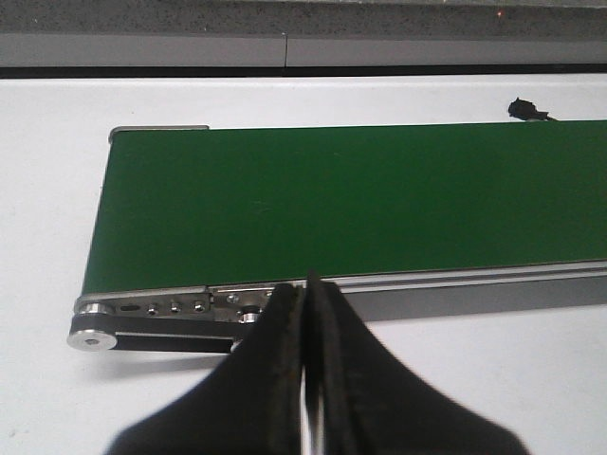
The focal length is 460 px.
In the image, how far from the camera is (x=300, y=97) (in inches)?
21.19

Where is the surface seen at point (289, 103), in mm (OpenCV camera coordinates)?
(-17, -117, 529)

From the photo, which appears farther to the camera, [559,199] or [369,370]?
[559,199]

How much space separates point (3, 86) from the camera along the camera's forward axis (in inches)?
19.94

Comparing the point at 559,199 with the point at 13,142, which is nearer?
the point at 559,199

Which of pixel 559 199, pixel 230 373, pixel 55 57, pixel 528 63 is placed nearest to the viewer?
pixel 230 373

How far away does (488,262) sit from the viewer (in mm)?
327

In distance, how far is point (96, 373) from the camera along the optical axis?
324mm

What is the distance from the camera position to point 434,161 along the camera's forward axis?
38.8 centimetres

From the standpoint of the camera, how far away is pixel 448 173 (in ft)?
1.25

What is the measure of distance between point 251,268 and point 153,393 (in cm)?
11.0

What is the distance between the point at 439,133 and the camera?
0.41 m

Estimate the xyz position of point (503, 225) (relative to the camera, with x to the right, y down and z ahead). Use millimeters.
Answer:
(148, 14, 349)

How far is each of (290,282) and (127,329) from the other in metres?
0.10

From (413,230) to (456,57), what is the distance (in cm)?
33.1

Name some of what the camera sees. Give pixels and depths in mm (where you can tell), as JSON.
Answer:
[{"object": "belt", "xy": [332, 198], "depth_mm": 354}, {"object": "end roller", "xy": [93, 336], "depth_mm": 274}, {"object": "small black cable plug", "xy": [526, 110]}]

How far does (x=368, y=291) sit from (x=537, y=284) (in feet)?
0.48

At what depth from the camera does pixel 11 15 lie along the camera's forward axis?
18.16 inches
